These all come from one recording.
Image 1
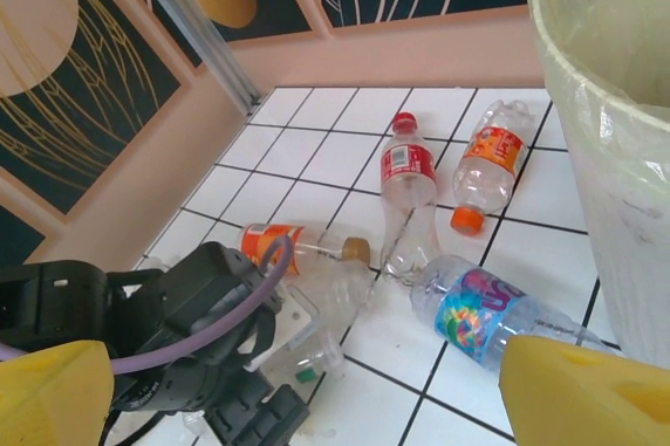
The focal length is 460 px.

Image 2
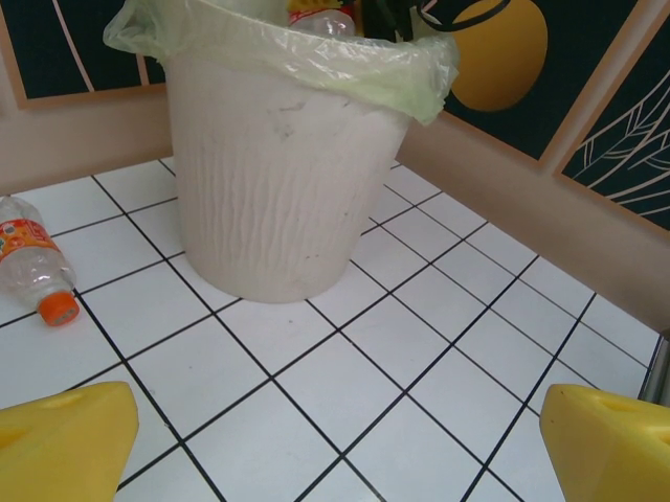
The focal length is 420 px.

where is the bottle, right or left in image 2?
Left.
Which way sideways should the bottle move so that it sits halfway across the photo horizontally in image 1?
Left.
